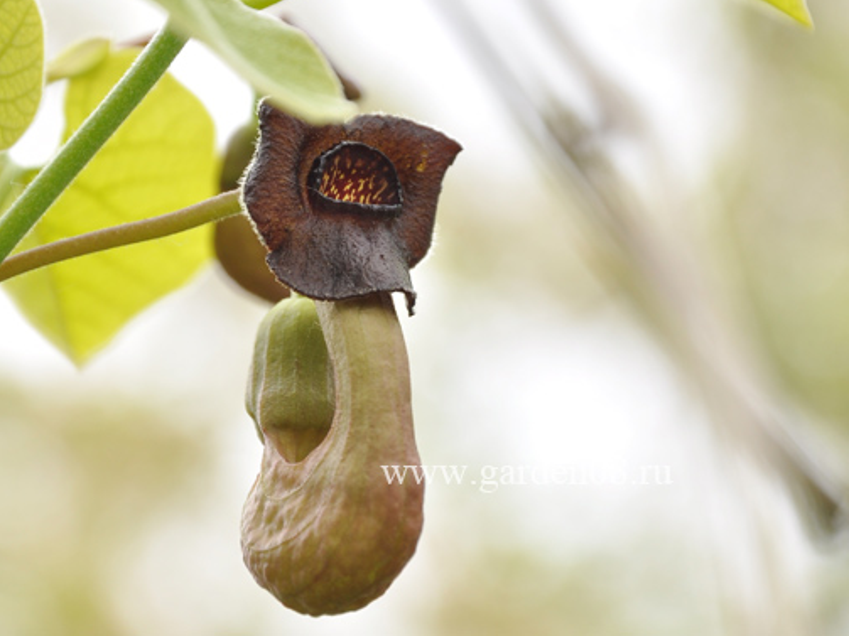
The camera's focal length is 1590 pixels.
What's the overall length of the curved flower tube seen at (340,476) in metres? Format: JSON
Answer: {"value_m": 0.042}
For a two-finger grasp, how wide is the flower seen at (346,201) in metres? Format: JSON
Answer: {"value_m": 0.028}
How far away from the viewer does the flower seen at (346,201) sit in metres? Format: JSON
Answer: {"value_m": 0.229}
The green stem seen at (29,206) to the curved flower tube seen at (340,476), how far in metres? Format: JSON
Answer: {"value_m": 0.053}
